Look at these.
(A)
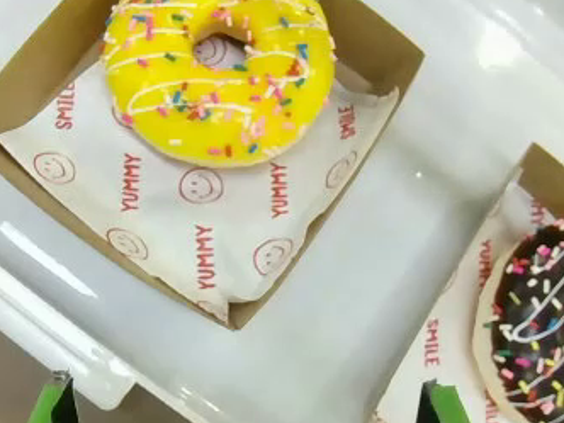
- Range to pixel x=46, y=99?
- about 24.0 centimeters
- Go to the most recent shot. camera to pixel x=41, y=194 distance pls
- about 22.0 centimeters
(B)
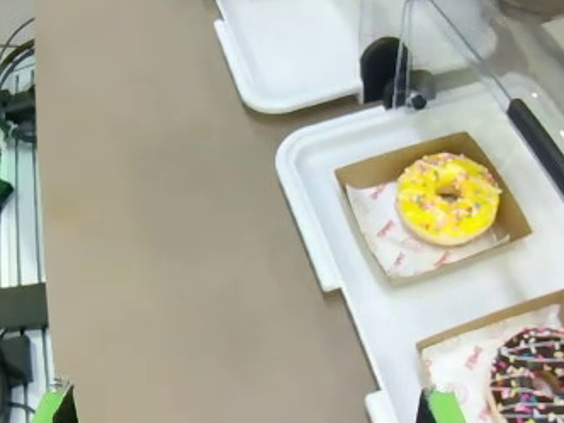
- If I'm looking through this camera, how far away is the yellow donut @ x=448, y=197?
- about 54.8 centimeters
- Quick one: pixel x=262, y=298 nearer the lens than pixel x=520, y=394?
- no
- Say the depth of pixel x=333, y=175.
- about 59.8 centimeters
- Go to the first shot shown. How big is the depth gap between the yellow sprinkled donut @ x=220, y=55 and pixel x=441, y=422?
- about 13.1 centimeters
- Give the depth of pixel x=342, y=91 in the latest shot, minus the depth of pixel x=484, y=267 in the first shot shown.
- 38.5 centimeters
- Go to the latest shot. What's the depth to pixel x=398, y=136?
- about 61.4 centimeters
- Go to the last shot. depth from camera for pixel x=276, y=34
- about 74.4 centimeters
